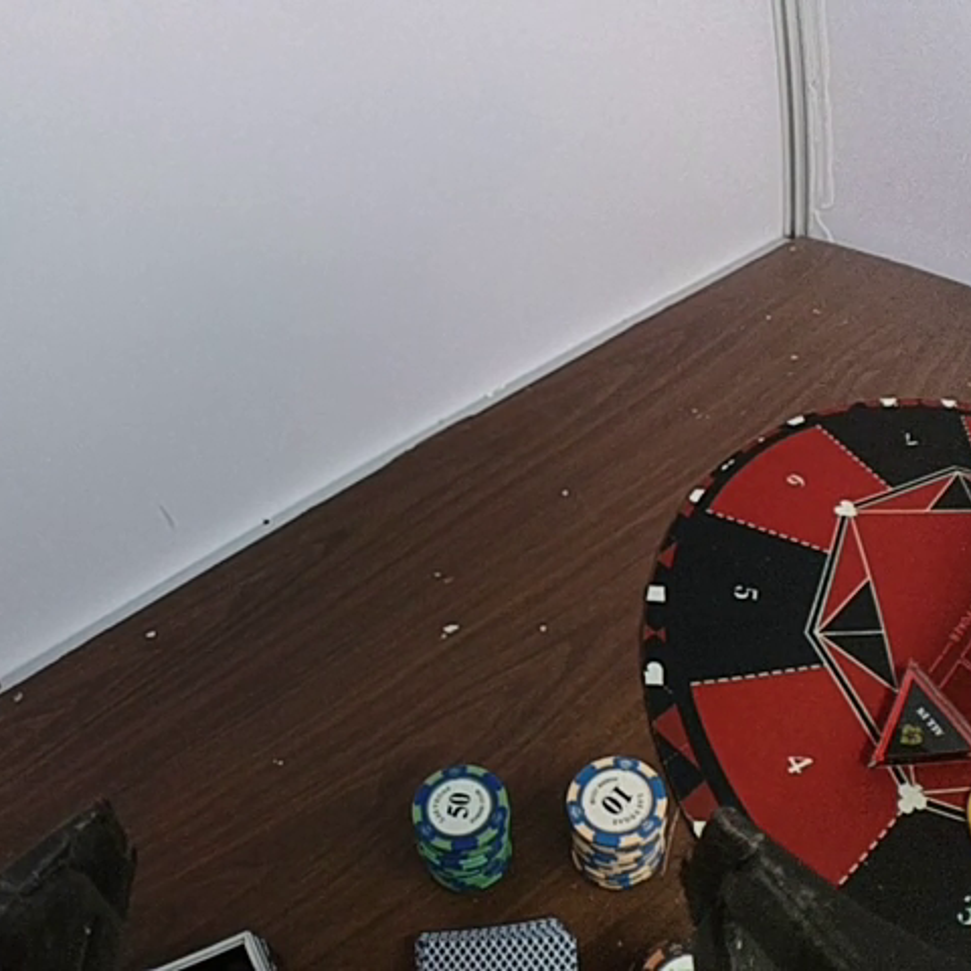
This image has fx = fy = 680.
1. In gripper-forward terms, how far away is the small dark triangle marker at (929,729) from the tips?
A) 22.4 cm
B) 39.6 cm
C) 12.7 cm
C) 12.7 cm
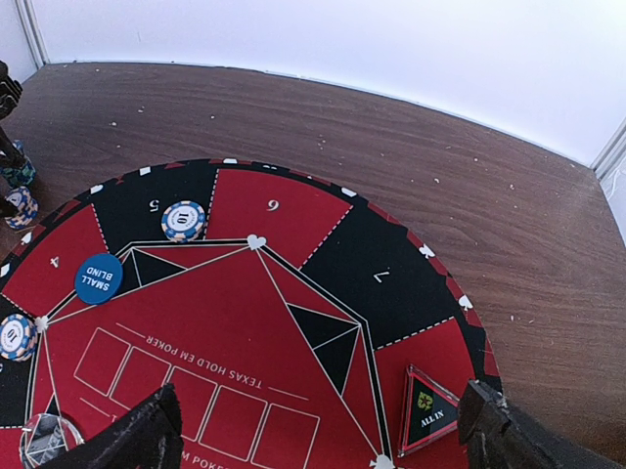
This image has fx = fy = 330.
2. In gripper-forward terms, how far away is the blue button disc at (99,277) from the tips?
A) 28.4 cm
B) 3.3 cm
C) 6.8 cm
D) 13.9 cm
D) 13.9 cm
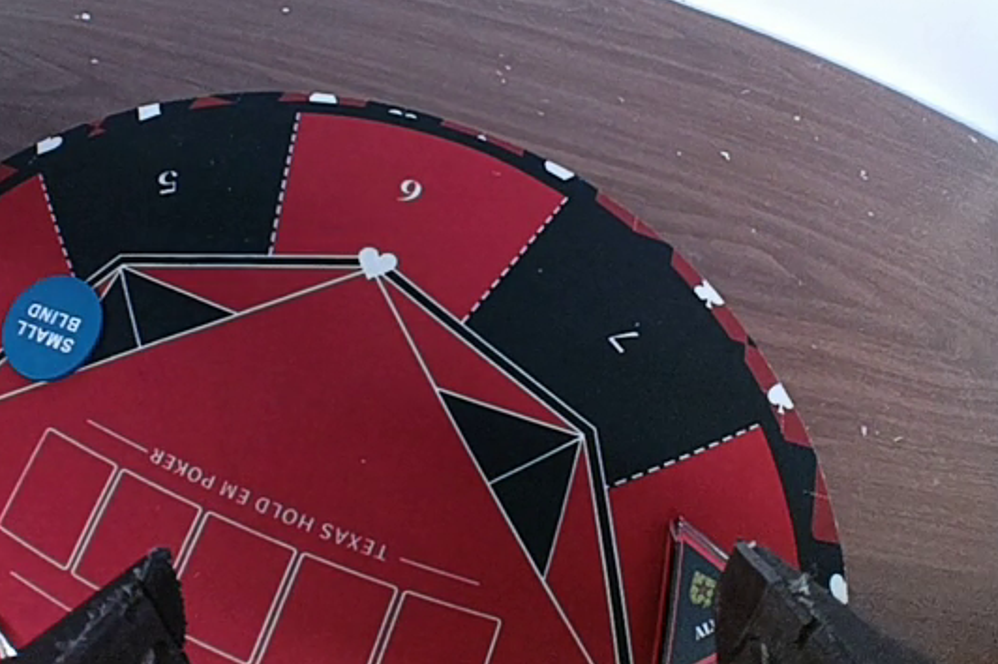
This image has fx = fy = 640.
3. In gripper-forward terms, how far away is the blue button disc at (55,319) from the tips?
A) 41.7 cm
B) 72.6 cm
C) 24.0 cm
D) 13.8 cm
D) 13.8 cm
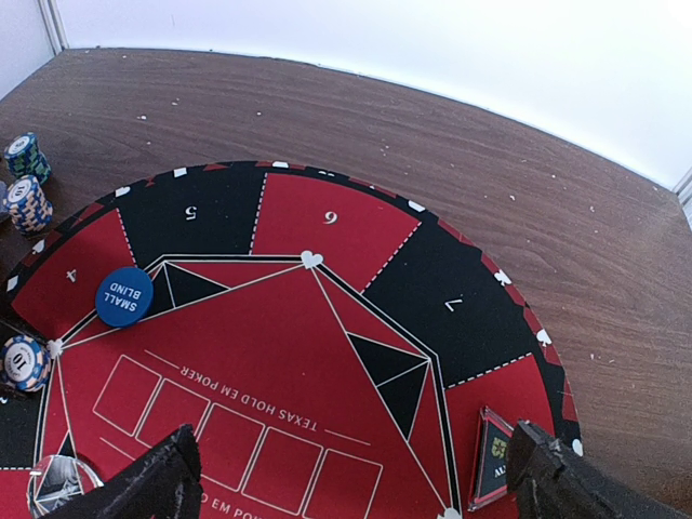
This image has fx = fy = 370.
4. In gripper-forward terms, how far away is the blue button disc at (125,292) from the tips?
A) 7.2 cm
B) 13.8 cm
B) 13.8 cm
